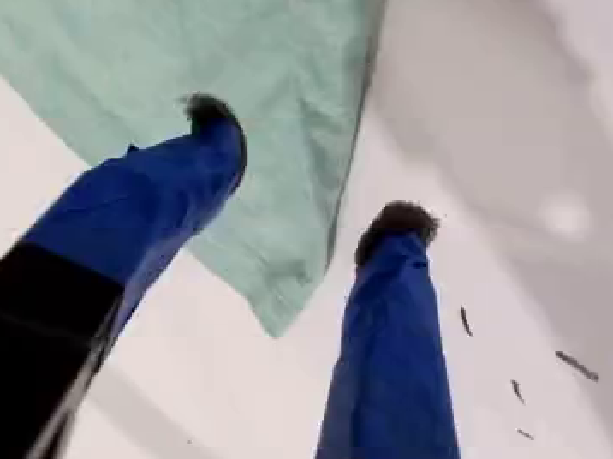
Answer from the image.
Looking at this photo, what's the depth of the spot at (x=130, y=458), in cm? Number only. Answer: 40.4
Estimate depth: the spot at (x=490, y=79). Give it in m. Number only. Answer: 0.253
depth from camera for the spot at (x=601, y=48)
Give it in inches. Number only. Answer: 9.2
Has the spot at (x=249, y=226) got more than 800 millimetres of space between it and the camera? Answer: no
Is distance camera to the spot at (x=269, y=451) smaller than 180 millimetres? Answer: no
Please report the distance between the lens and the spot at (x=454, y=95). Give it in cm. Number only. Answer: 26.1
